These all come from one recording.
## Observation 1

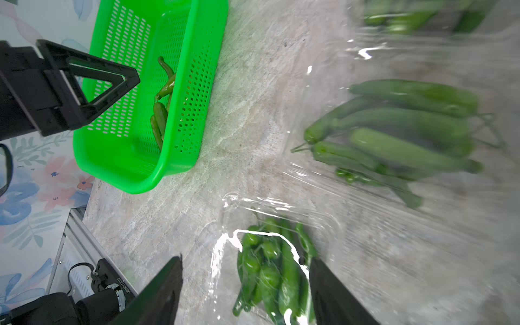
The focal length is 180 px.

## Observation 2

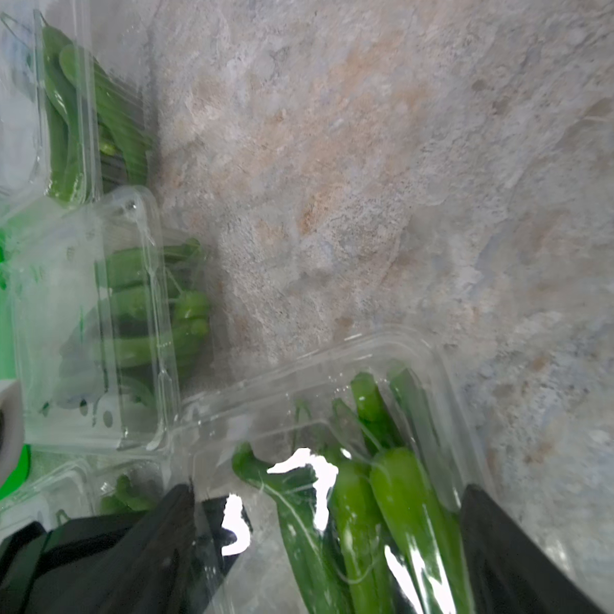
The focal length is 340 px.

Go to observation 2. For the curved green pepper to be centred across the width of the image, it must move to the left.
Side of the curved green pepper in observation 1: right.
